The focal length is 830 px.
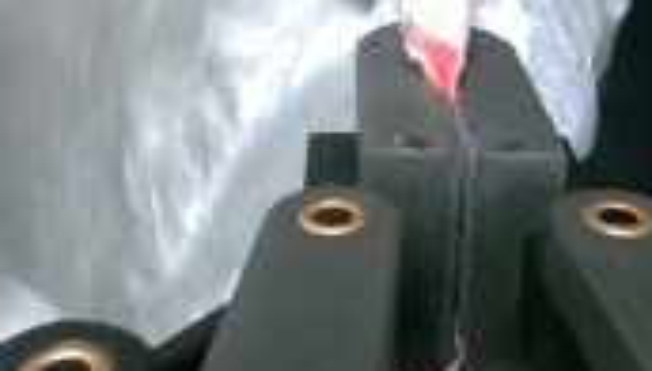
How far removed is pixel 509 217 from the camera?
0.291ft

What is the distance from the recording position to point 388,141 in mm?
90

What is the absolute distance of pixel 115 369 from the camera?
6.6 centimetres

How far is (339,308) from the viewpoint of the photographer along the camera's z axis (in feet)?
0.225

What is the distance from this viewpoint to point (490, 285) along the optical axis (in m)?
0.091

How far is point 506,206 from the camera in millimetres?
88

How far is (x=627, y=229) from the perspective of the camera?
0.078m

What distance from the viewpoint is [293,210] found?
0.269 feet

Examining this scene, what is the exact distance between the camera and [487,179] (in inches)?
3.45
